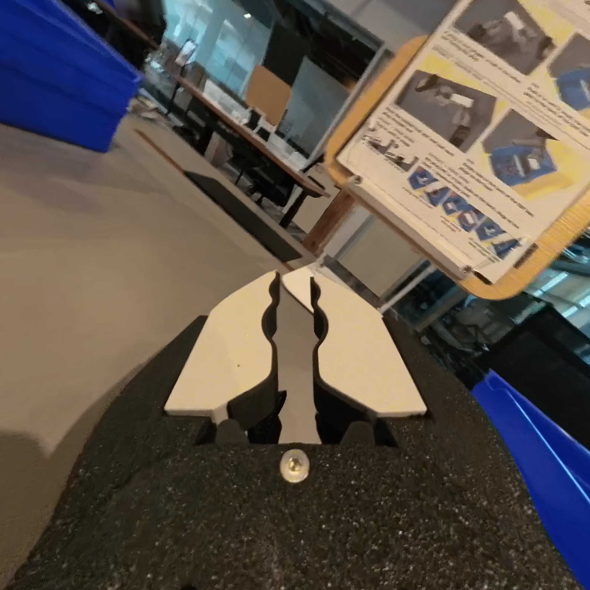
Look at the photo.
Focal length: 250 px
- Tell me how far it is between the surface at (183, 25) and the surface at (61, 456).
- 6.00 m
- Would the surface at (358, 446) be more than 0.02 m from the camera in this shot? Write 1 for yes and 0 for no.
- 1
- Work out which of the surface at (183, 25) and the surface at (200, 230) is closer to the camera.
- the surface at (200, 230)
- Looking at this photo, what's the depth of the surface at (346, 43)?
- 3.22 m
- Okay, the surface at (61, 456) versus the surface at (131, 36): which one's closer to the camera?
- the surface at (61, 456)
- What's the as-the-crow-flies distance from the surface at (346, 43) to the surface at (358, 446)?
- 4.63 m
